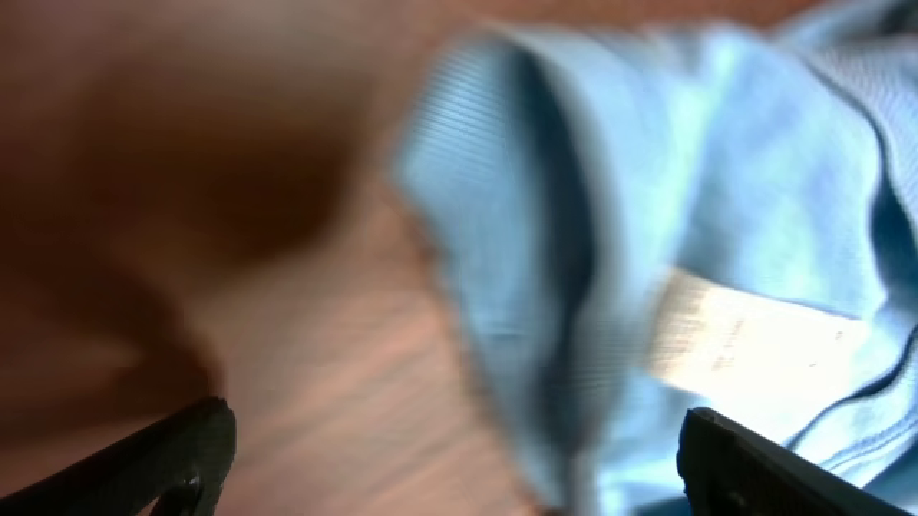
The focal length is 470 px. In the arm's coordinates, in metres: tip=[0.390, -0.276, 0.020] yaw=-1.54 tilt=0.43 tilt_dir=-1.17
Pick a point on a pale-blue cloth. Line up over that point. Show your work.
Pale-blue cloth: at (620, 156)
Where the gripper would land: (415, 362)
Offset right in the image ~ 0.056 m
Offset up in the image ~ 0.049 m
Image right, in the arm's axes = (cos(yaw), sin(yaw)) = (cos(-1.54), sin(-1.54)) = (0.031, -1.000)
Image up, in the arm's axes = (-sin(yaw), cos(yaw)) = (1.000, 0.031)
Move = offset right * image right + offset up * image up = 0.056 * (0.031, -1.000) + 0.049 * (1.000, 0.031) = (0.051, -0.054) m
New position = tip + move = (0.390, -0.276) + (0.051, -0.054) = (0.441, -0.330) m
Distance to move = sqrt(0.051**2 + (-0.054)**2) = 0.074 m
Already lined up (within 0.02 m)? 0.074 >= 0.02, so no
